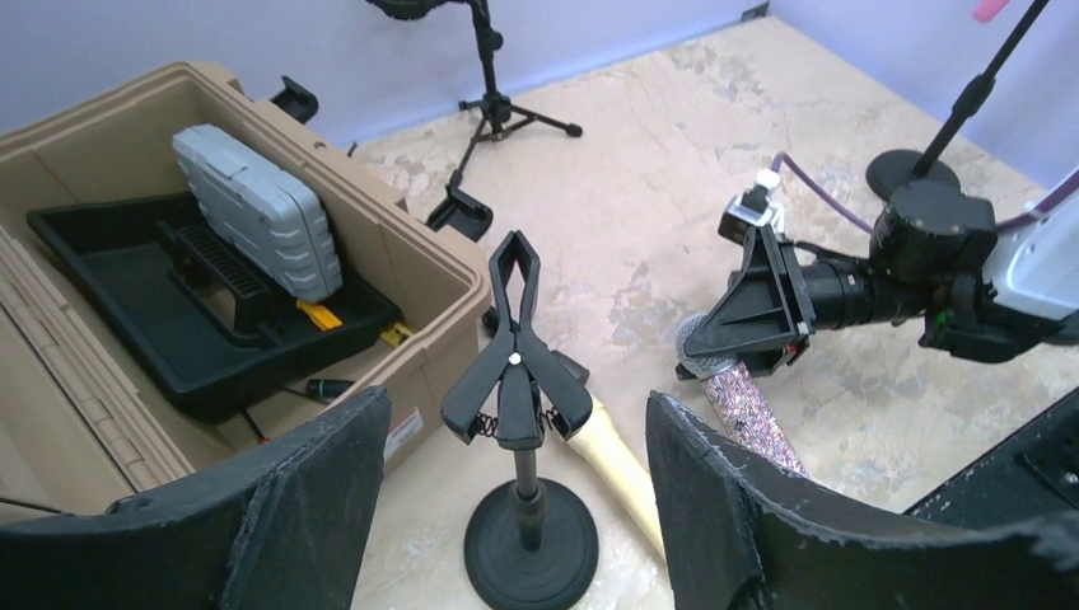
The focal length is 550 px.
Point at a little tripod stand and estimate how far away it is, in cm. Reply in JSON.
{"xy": [545, 552], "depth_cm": 43.2}
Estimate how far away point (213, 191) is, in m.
0.52
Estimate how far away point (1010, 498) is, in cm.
46.7
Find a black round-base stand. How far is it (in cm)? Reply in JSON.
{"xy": [890, 172], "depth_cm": 69.7}
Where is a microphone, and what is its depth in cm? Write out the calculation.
Location: (732, 393)
Opposite edges: (718, 416), (759, 390)
Size in pixels = √((759 − 718)² + (416 − 390)²) = 49 px
True size ≈ 3.8 cm
Depth = focal length × true size / size in pixels = 550 × 3.8 / 49 = 42.7 cm
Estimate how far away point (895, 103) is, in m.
0.81
